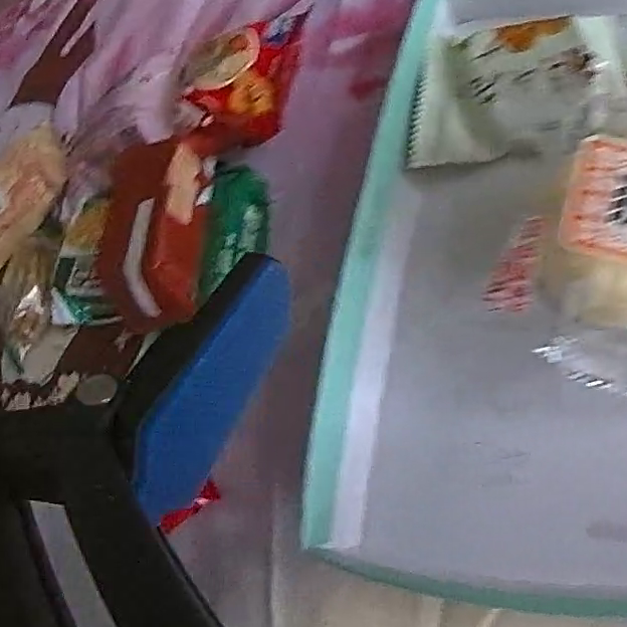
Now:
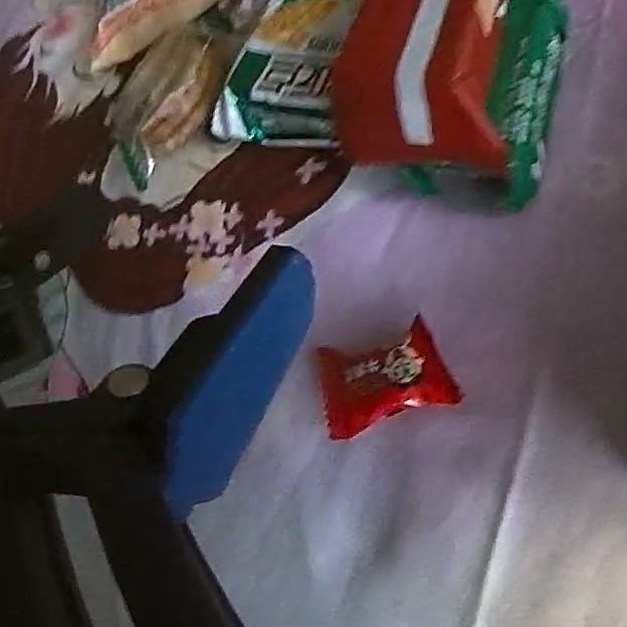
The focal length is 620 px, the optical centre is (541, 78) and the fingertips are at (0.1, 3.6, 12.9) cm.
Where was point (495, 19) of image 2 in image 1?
[196, 207]
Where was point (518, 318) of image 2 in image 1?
[255, 435]
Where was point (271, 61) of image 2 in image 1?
[76, 263]
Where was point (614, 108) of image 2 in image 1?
[305, 255]
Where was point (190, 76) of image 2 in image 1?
[32, 281]
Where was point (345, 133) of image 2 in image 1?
[122, 311]
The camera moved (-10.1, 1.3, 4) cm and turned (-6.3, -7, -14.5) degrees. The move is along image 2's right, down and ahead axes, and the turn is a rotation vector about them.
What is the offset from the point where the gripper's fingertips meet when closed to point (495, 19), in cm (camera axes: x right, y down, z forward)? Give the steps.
Same point in image 1: (196, 207)
Lens distortion: too large to triangulate
Depth by eye ≈ 19.1 cm
Right of the camera = (x - centre x) × depth / focal length = (495 - 541) × 19.1 / 620 = -1.4 cm
Down from the camera = (y - centre y) × depth / focal length = (19 - 78) × 19.1 / 620 = -1.8 cm
Offset = (right, down, depth) - fingertips = (-1.4, -1.8, 19.1) - (0.1, 3.6, 12.9) = (-1.5, -5.4, 6.2) cm
Between the fingers? no
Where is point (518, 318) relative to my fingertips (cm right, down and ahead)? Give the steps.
Same point in image 1: (255, 435)
Lens distortion: too large to triangulate
Depth by eye ≈ 16.7 cm
Right of the camera ≈ -0.6 cm
Down from the camera ≈ 6.8 cm
Offset = (right, down, depth) - fingertips = (-0.6, 6.8, 16.7) - (0.1, 3.6, 12.9) = (-0.7, 3.2, 3.8) cm
Between the fingers? no
